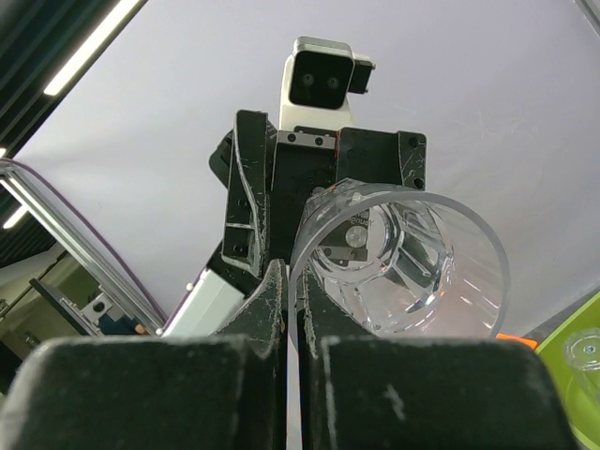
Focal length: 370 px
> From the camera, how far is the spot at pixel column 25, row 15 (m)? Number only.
1.925
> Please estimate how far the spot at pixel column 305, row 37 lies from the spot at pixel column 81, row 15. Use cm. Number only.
266.6
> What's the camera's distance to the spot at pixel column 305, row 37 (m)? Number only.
0.255
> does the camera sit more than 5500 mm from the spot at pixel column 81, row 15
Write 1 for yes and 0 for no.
0
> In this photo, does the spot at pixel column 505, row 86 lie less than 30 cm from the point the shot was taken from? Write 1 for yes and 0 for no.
0
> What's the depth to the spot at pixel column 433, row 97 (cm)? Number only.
66.6
